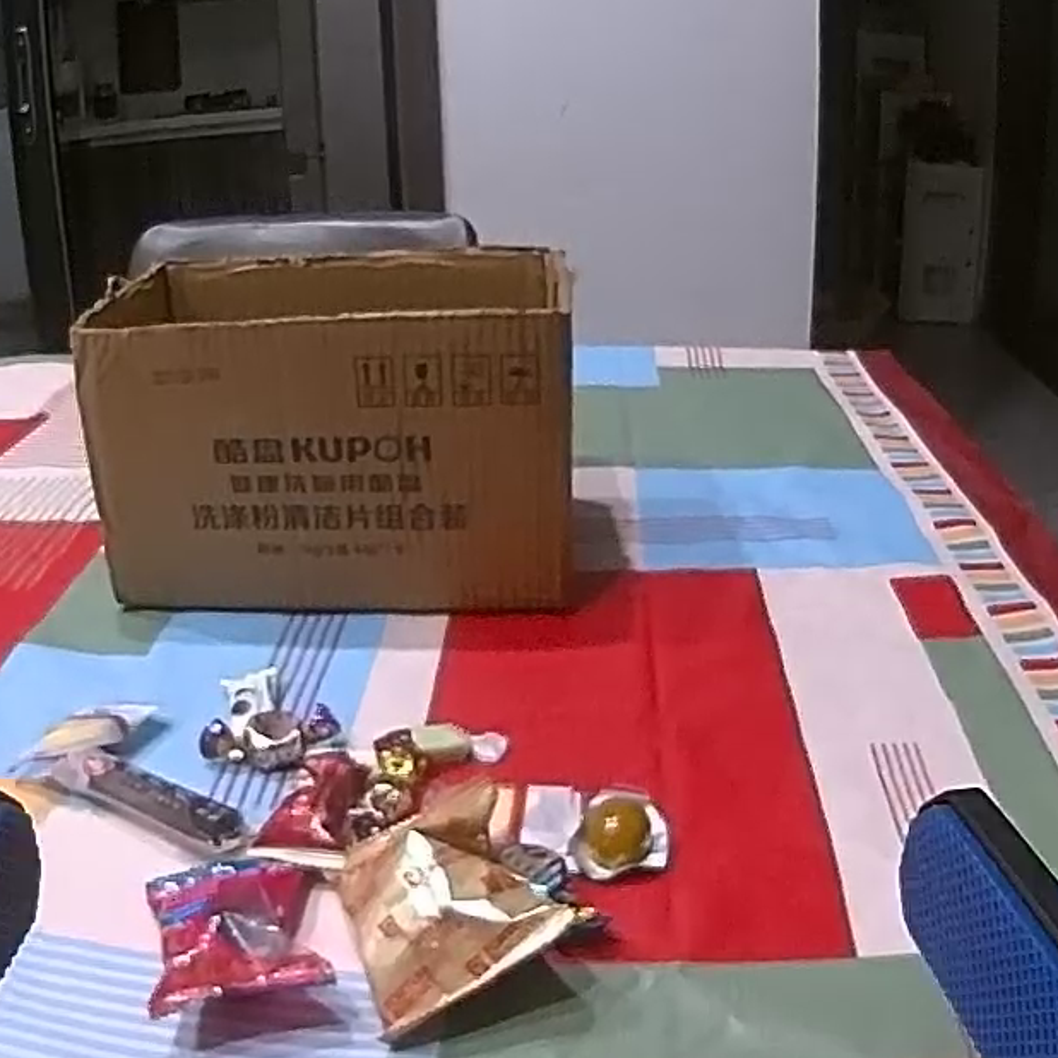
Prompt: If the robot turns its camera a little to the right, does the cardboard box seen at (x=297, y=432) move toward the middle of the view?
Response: no

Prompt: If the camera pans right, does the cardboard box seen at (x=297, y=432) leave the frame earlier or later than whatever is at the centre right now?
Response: earlier

